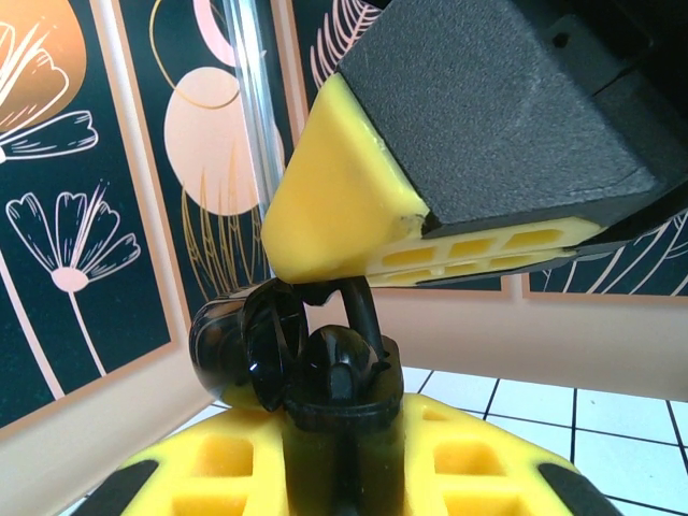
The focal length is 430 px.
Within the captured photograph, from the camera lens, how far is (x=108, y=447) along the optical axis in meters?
0.554

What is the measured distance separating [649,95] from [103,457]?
66.2cm

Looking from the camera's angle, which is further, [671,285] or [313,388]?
[671,285]

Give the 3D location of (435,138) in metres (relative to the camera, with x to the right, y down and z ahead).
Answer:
(0.015, -0.020, 0.068)

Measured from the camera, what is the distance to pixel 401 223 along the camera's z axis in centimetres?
6.7

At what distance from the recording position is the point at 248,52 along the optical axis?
0.757 meters

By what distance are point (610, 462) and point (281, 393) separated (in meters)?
0.502

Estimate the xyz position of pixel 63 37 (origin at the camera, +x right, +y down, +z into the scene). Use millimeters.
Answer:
(-339, -273, 514)

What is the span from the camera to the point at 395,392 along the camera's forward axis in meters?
0.066

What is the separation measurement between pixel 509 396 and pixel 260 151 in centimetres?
58.7

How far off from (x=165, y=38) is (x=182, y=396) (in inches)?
21.56

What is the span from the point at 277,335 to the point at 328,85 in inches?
1.77

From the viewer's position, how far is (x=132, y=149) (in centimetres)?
59.3

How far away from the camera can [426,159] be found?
0.068 meters

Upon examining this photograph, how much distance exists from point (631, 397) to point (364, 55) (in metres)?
0.628

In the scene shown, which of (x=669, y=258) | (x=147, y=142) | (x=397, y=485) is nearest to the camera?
(x=397, y=485)

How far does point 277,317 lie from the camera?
7.8 centimetres

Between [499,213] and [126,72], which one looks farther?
[126,72]

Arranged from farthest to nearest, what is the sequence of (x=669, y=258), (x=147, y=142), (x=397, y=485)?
1. (x=147, y=142)
2. (x=669, y=258)
3. (x=397, y=485)

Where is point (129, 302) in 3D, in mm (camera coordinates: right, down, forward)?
(-294, 59, 586)

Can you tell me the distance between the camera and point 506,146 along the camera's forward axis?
0.216ft

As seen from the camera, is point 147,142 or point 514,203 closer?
point 514,203

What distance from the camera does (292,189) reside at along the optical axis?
0.278 ft
